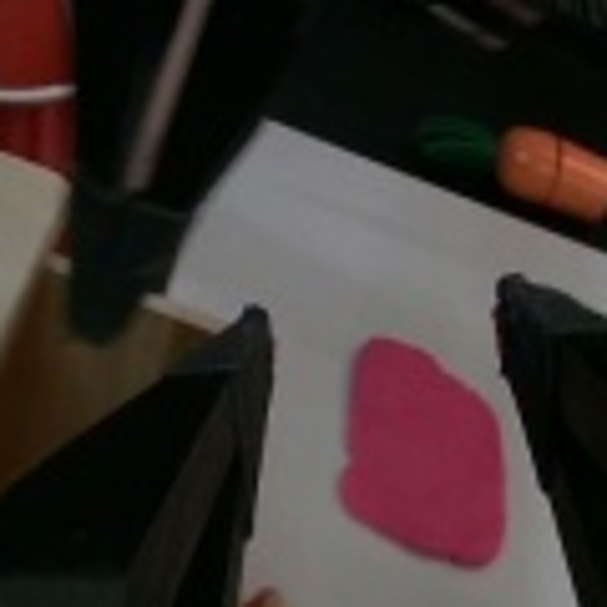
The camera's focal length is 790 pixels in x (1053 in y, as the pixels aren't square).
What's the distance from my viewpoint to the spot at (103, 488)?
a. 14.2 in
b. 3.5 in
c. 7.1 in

b

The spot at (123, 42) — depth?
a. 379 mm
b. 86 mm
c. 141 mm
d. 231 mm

c

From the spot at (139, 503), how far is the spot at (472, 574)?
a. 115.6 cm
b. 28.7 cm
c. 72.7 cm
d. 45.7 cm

b

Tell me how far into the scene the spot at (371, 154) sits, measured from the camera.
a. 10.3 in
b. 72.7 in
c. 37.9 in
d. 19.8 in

d

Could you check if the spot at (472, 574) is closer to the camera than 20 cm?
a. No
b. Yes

a

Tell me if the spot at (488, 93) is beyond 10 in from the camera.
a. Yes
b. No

a

